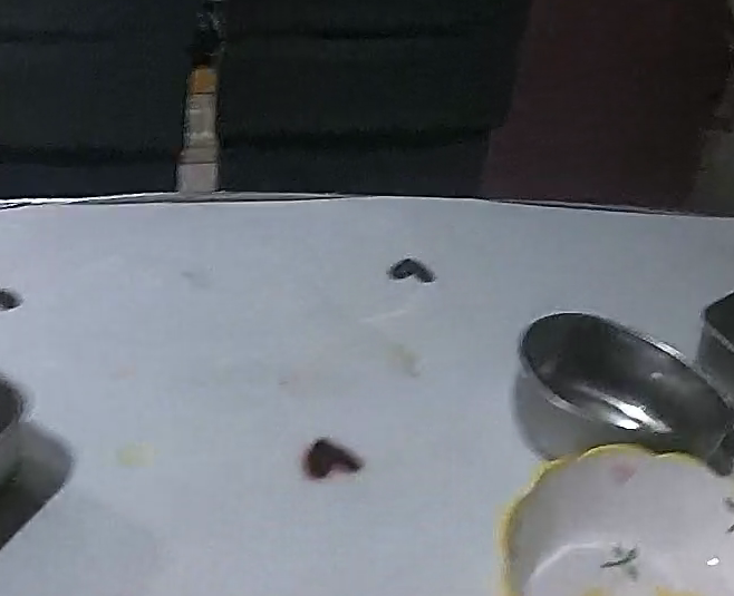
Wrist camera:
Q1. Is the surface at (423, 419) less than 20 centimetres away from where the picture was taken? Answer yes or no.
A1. no

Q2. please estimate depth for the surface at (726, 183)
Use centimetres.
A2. about 231.6 centimetres

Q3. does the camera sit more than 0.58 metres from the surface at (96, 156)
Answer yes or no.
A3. yes

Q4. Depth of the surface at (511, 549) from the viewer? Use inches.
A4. about 12.2 inches

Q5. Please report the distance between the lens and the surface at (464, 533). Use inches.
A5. about 13.7 inches

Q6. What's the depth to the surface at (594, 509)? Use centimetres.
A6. about 34.9 centimetres

